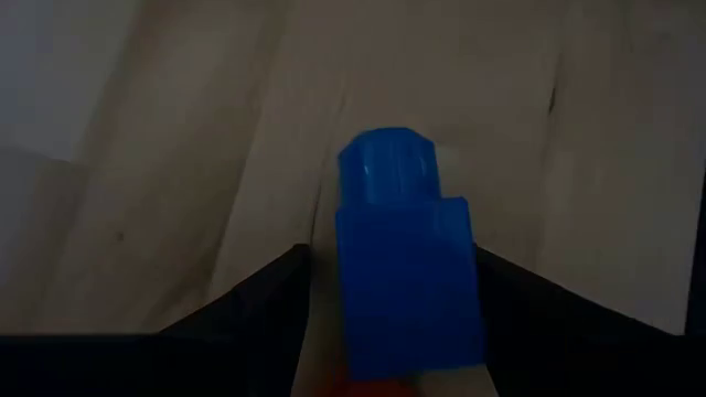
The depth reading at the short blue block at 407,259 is 80 mm.
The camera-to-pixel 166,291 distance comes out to 109 mm.
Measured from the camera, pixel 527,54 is 124 mm away.
